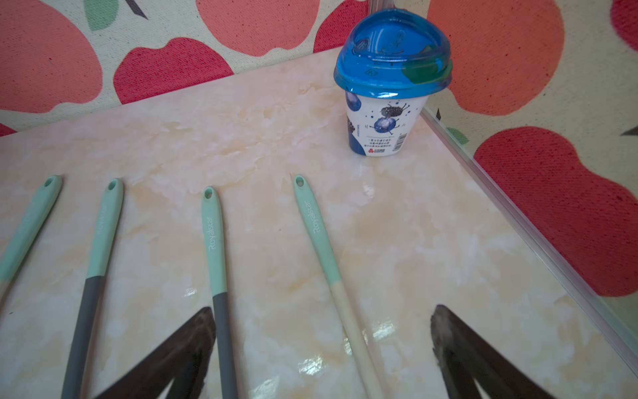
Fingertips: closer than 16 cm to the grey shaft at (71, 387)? no
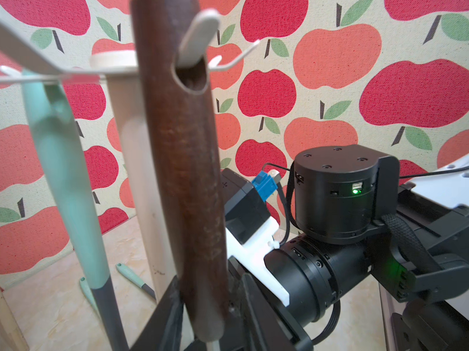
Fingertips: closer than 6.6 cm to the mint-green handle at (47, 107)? no
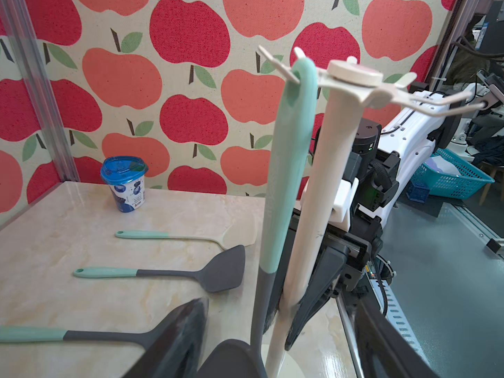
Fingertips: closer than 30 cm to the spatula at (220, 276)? no
